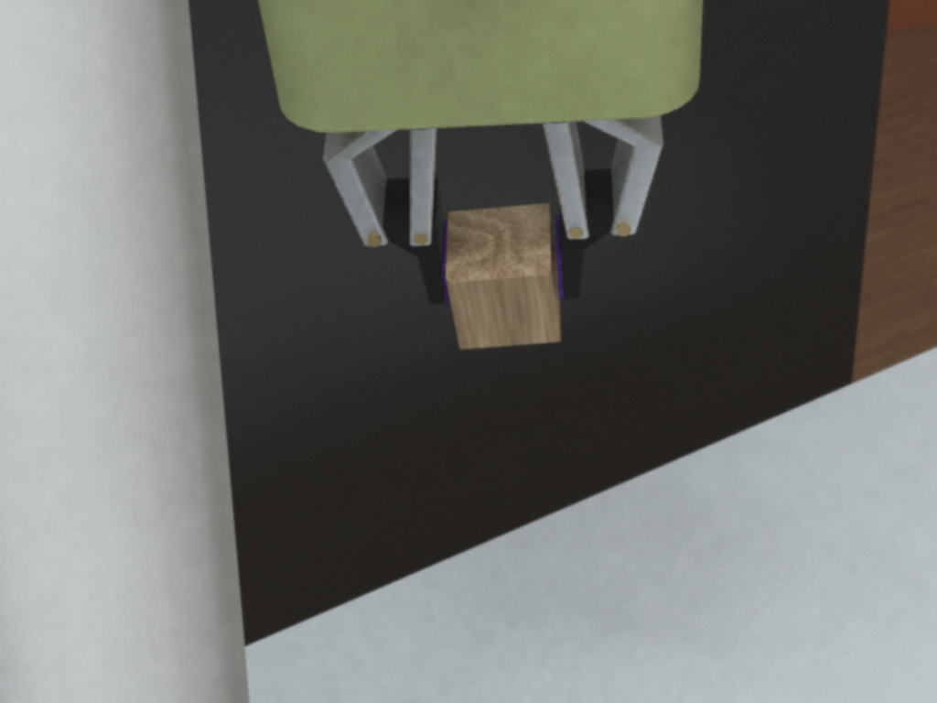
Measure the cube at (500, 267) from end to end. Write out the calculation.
Actual size ≈ 4.6 cm
Edges: (496, 208), (507, 345)
Size in pixels = √((507 - 496)² + (345 - 208)²) = 137 px
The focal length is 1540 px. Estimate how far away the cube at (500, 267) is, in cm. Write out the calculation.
Depth = focal length · actual size / size in pixels = 1540 · 4.6 / 137 = 51.7 cm
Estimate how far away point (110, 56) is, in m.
0.203
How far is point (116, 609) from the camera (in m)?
0.234
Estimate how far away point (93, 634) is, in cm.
23.5
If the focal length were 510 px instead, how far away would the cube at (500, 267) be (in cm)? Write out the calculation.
Depth = focal length · actual size / size in pixels = 510 · 4.6 / 137 = 17.1 cm
